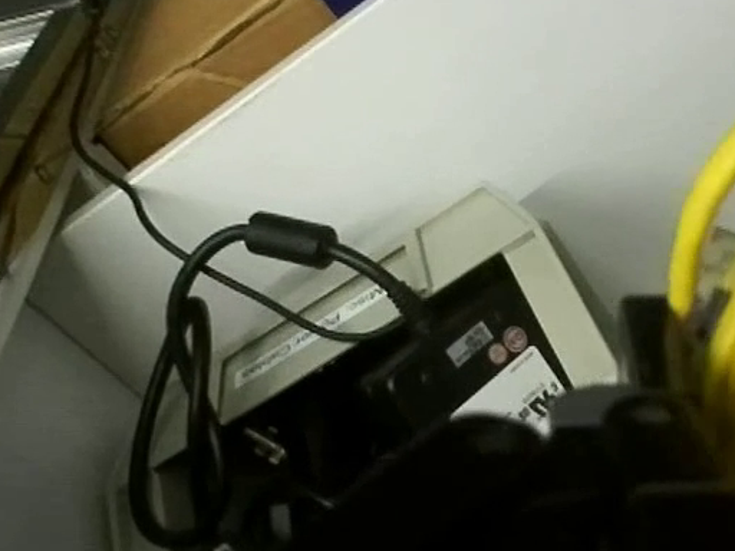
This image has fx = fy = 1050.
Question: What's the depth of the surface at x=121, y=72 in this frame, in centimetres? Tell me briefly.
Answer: The surface at x=121, y=72 is at a depth of 64.5 centimetres.

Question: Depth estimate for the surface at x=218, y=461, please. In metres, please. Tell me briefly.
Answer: In camera coordinates, the surface at x=218, y=461 has a depth of 0.414 metres.

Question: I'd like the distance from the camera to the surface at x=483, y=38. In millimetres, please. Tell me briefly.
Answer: The estimated depth of the surface at x=483, y=38 from the camera is 469 millimetres.

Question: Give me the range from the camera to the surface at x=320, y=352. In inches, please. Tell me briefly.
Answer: From the viewpoint of this photo, the surface at x=320, y=352 is 17.2 inches away.

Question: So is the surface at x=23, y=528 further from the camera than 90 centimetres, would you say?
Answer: No.

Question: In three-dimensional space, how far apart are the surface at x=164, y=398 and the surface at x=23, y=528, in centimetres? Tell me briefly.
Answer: Measured in 3D, the distance from the surface at x=164, y=398 to the surface at x=23, y=528 is 9.1 centimetres.

